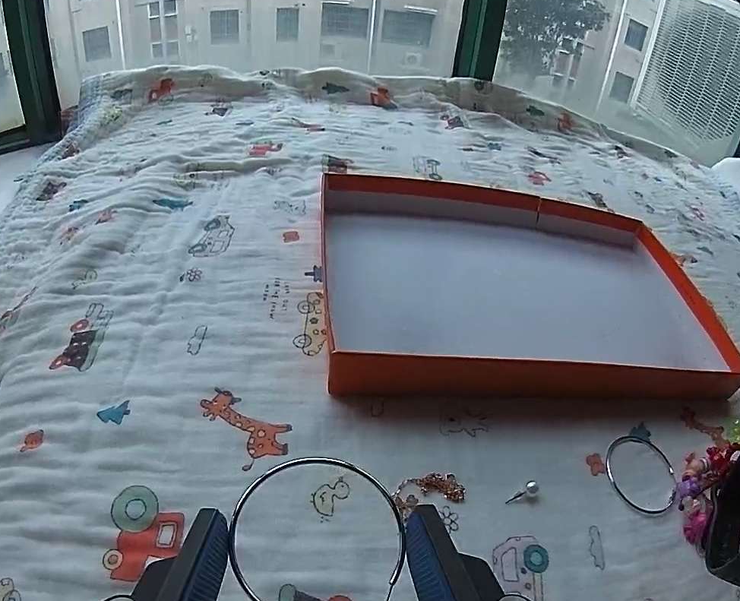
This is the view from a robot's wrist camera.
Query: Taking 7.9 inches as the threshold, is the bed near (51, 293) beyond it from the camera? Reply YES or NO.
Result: YES
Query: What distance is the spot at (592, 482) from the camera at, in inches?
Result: ~8.1 inches
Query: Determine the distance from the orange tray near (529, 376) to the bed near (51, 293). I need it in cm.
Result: ~30.0 centimeters
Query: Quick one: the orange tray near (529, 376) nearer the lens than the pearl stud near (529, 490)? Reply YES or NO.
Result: NO
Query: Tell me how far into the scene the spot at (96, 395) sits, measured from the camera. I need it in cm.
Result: ~20.8 centimeters
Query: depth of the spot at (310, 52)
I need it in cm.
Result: ~57.4 centimeters
